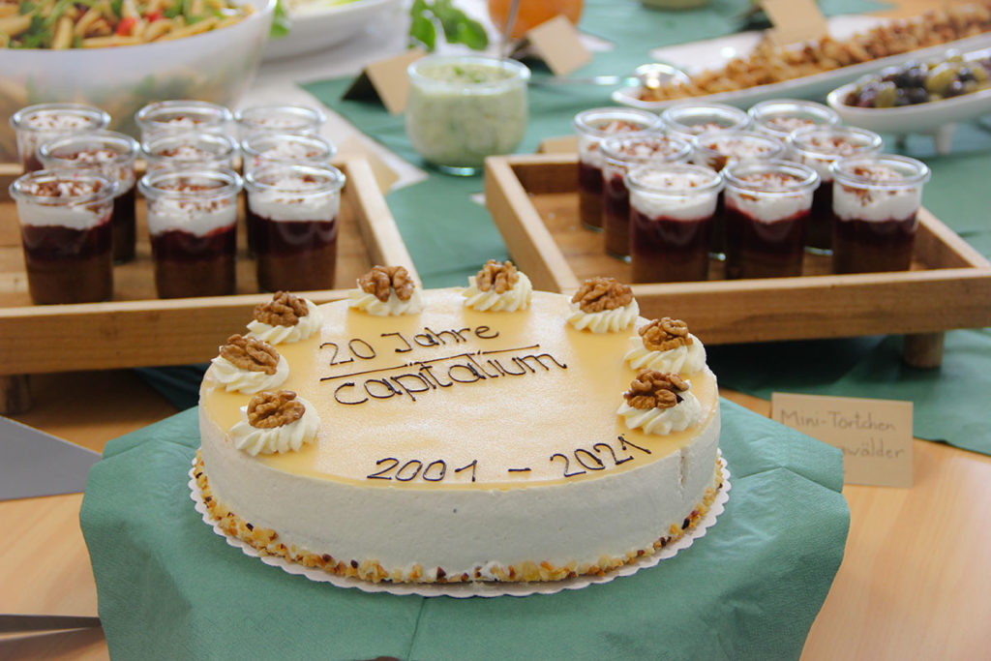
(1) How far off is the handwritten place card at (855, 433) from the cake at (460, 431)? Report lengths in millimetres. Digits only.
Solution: 289
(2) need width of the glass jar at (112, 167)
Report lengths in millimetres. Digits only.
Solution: 62
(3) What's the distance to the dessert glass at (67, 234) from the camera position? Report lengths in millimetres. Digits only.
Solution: 1006
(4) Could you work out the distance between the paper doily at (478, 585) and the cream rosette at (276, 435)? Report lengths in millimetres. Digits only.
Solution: 123
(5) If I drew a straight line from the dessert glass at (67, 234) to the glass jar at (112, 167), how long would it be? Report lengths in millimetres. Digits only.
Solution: 98
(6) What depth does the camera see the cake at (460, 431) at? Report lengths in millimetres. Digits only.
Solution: 820
